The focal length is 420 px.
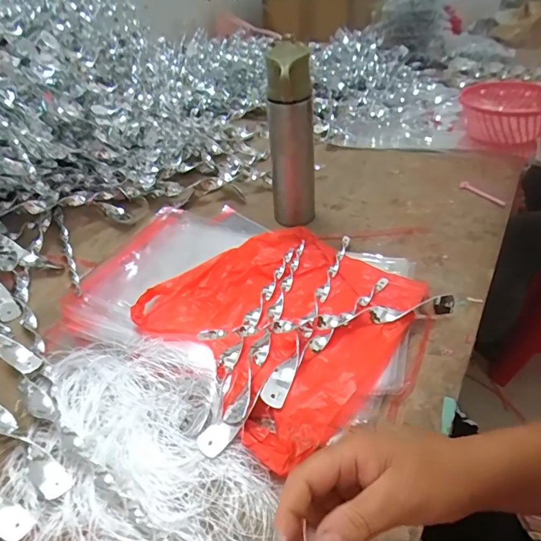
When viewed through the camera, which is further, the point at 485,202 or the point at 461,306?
the point at 485,202

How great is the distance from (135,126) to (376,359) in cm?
65.6

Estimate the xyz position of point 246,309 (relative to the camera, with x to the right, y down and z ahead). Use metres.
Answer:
(-0.031, 0.049, 0.530)

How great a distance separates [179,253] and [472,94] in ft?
2.187

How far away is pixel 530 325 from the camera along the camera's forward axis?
126.6 centimetres

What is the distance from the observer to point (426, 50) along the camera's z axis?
52.79 inches

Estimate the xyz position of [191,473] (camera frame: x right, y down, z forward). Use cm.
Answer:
(-7.0, 17.8, 37.2)

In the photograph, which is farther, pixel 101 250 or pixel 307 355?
pixel 101 250

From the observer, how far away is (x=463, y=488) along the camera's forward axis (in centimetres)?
25.2

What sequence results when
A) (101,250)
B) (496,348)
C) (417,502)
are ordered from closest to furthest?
(417,502), (101,250), (496,348)

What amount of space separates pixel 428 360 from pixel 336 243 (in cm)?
23.4

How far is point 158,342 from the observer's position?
0.498 meters

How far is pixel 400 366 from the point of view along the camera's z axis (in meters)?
0.443

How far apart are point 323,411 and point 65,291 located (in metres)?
0.404

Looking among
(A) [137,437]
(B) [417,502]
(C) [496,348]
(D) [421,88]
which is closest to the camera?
(B) [417,502]

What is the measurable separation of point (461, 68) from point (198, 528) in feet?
4.198

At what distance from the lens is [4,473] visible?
0.404m

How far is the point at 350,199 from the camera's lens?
29.42 inches

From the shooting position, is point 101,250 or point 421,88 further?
point 421,88

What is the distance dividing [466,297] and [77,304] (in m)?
0.500

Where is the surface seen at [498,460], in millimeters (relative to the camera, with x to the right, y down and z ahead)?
(142, 119, 264)

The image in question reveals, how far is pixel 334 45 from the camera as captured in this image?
1.171 metres

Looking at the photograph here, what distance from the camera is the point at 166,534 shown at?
333 mm
